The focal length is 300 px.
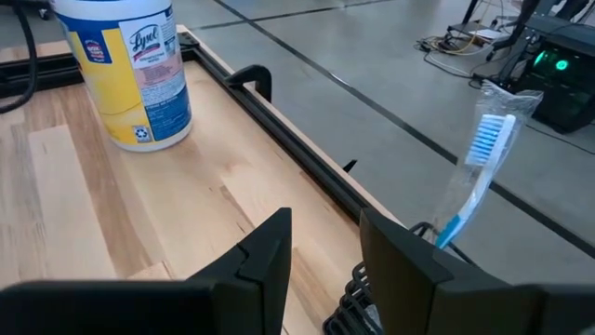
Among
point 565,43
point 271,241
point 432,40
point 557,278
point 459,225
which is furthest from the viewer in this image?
point 432,40

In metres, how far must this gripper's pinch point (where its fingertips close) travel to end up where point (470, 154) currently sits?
0.112

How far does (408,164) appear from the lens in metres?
1.694

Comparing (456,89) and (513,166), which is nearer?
(513,166)

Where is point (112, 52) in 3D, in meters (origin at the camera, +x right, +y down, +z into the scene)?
(-0.177, -0.111, 0.288)

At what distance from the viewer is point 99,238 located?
0.957ft

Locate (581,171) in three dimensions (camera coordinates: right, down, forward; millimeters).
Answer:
(1680, 19, 1772)

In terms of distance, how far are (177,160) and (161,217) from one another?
87 millimetres

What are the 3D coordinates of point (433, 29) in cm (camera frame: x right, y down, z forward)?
(149.8, -152.9, 330.0)

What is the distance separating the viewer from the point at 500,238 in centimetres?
137.3

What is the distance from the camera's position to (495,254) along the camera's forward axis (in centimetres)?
130.9

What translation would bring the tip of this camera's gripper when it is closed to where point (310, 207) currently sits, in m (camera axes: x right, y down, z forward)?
(0.005, 0.025, 0.235)

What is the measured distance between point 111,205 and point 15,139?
183 mm

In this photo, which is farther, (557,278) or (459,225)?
(557,278)

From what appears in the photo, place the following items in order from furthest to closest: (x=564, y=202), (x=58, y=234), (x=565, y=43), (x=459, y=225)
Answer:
(x=565, y=43) → (x=564, y=202) → (x=58, y=234) → (x=459, y=225)

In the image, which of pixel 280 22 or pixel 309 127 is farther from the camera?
pixel 280 22

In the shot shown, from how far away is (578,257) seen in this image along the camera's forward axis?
4.367ft

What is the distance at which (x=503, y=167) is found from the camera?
174.4 cm

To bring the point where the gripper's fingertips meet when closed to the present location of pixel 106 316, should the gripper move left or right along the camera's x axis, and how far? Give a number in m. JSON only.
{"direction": "left", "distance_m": 0.033}

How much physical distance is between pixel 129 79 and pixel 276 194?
19.7 cm

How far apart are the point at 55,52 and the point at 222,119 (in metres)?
0.344

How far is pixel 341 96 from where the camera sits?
2164 millimetres

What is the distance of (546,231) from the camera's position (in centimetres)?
142.6

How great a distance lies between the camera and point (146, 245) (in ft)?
0.957

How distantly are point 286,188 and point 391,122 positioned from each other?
1765mm

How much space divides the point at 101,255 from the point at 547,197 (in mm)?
1997

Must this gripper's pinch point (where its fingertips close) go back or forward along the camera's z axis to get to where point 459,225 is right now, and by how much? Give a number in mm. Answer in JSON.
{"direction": "forward", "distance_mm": 78}
